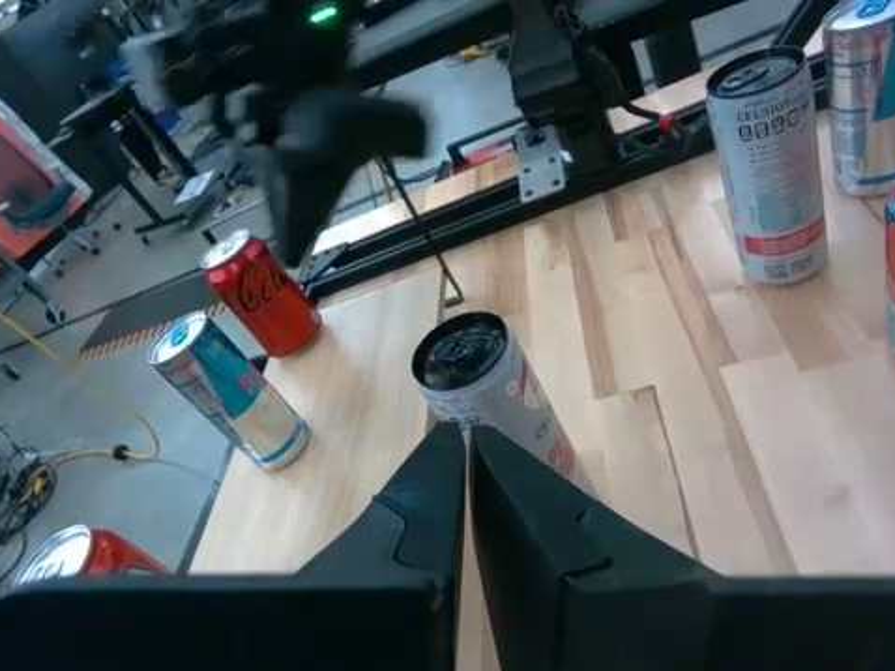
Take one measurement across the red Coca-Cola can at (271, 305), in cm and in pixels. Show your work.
Real size ~ 13.0 cm
Edge pixels: (218, 242), (307, 346)
Size in the image = sqrt((307 - 218)**2 + (346 - 242)**2) = 137 px
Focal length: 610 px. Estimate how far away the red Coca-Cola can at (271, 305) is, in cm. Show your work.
Distance = focal length * real size / size in the image = 610 * 13.0 / 137 = 57.9 cm
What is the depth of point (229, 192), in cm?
441.5
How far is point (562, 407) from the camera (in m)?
0.458
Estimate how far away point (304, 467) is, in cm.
48.2
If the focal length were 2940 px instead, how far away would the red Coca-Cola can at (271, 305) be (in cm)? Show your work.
Distance = focal length * real size / size in the image = 2940 * 13.0 / 137 = 279.0 cm
